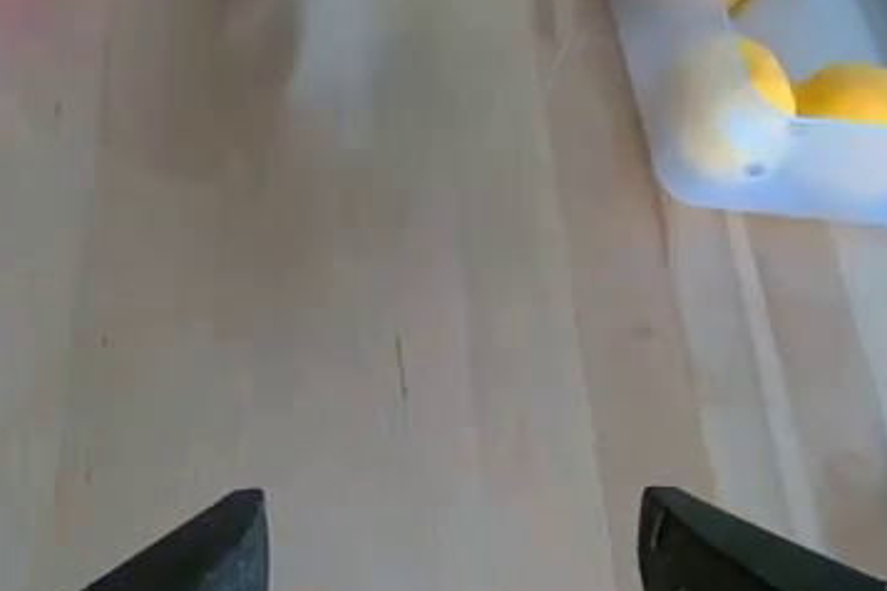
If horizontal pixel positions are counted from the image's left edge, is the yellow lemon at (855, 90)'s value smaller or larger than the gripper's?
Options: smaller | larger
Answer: larger
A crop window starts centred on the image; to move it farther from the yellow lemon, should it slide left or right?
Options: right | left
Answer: left
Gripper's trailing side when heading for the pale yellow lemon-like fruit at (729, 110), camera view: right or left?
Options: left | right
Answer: left
